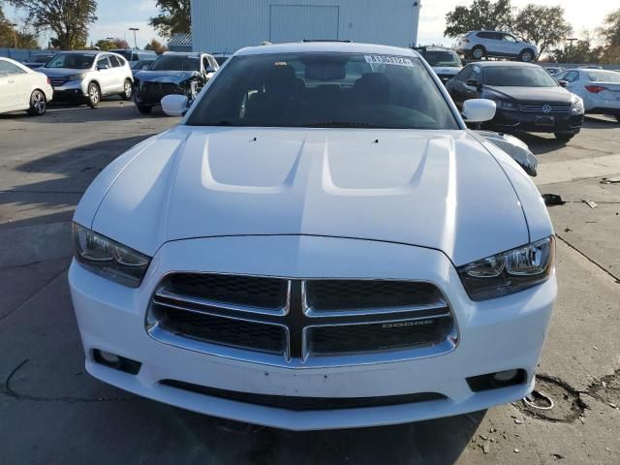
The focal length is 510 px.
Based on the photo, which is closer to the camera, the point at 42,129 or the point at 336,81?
the point at 336,81

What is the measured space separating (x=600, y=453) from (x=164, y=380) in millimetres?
1911

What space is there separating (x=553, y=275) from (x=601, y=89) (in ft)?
50.2

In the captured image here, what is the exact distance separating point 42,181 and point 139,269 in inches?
220

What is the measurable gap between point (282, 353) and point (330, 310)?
24 centimetres

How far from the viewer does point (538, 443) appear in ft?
7.50

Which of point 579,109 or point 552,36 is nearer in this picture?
point 579,109

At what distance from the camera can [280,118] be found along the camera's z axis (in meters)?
3.26

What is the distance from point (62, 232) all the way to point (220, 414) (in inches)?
144

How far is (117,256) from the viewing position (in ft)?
6.77

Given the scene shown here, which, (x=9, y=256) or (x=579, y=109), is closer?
(x=9, y=256)

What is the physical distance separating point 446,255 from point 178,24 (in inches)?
2349

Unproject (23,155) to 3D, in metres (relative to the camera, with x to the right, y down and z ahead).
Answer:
(-4.79, -1.29, 8.45)

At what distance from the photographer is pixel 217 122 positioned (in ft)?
10.7

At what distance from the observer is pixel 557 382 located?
2.73 m

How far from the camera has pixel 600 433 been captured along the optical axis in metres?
2.35

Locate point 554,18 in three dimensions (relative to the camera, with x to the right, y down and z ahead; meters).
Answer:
(30.11, -26.30, 62.19)

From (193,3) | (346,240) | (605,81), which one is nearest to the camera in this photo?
(346,240)

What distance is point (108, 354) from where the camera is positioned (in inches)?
84.3

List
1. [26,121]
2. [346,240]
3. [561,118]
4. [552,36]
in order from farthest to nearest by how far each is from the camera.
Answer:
[552,36] > [26,121] > [561,118] > [346,240]

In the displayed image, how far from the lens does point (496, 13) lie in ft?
201

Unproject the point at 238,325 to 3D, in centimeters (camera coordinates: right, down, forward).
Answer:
(-27, 36, 194)

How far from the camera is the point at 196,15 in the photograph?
28859 mm
